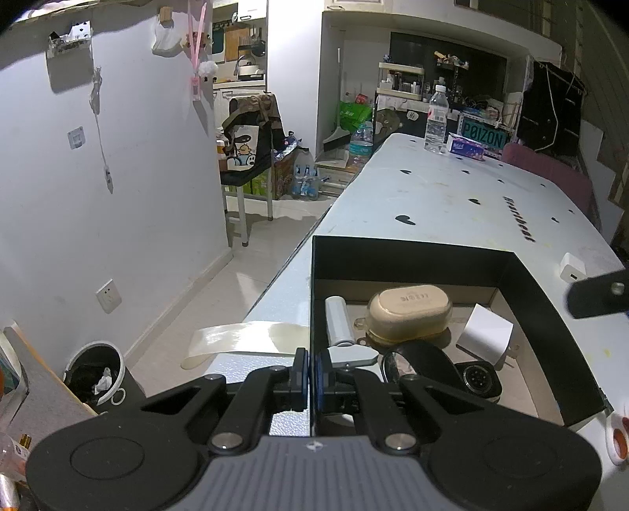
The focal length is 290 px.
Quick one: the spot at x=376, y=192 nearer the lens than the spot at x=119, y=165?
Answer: yes
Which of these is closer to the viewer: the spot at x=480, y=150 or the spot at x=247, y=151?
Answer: the spot at x=480, y=150
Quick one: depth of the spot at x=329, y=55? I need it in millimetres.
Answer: 1628 mm
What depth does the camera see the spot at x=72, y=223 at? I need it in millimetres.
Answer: 613 mm
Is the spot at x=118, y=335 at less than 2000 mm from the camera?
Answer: yes
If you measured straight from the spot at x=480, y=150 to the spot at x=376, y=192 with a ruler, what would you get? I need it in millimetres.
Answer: 595 mm
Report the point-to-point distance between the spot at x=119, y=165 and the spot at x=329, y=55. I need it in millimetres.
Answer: 1734 mm
